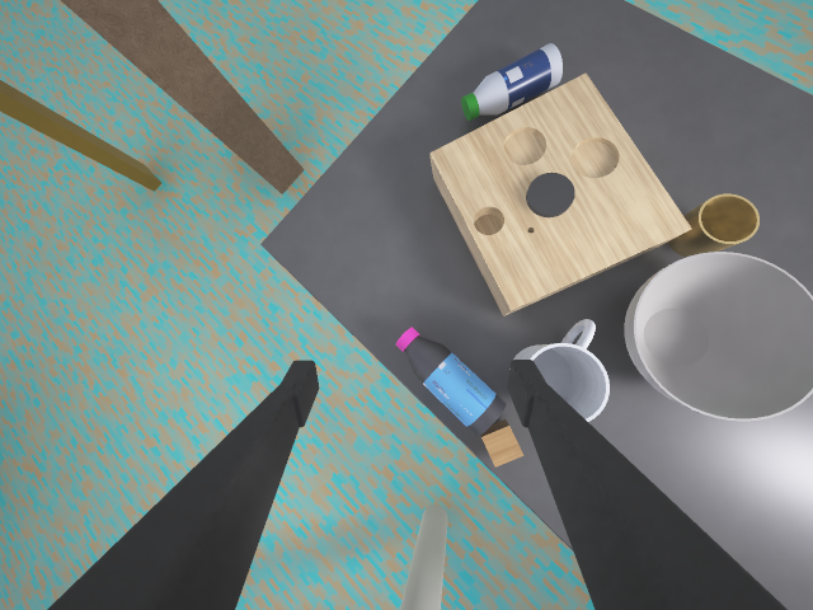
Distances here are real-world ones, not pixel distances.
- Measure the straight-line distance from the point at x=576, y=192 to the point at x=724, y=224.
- about 17.5 centimetres
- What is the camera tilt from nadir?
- about 13°
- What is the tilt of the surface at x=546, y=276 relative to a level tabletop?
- about 0°
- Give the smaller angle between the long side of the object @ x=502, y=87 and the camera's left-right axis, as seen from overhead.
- about 23°
